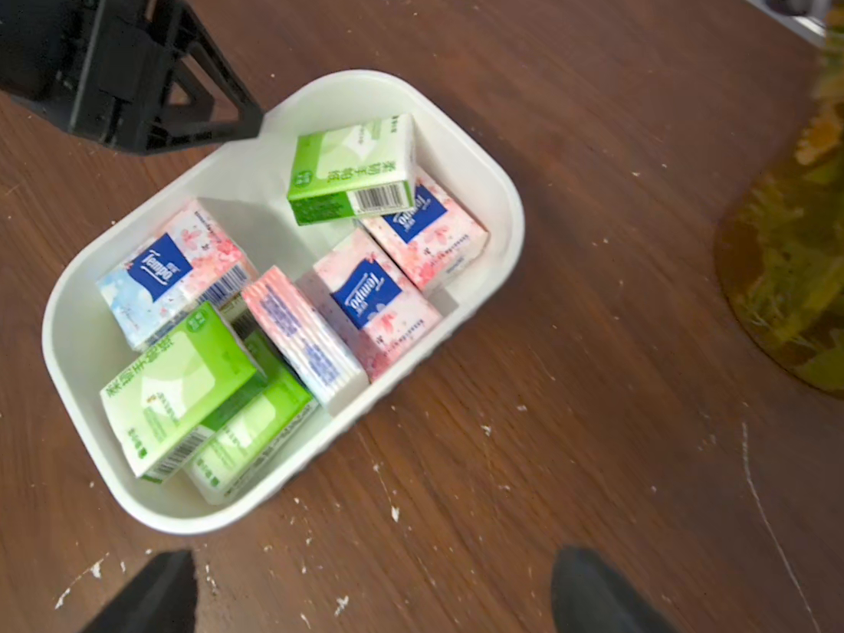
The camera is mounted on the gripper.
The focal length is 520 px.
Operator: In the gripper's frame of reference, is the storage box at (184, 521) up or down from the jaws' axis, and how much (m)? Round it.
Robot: down 0.10 m
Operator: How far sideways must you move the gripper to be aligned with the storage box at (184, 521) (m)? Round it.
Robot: left 0.08 m
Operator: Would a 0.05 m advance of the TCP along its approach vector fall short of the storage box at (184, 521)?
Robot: yes
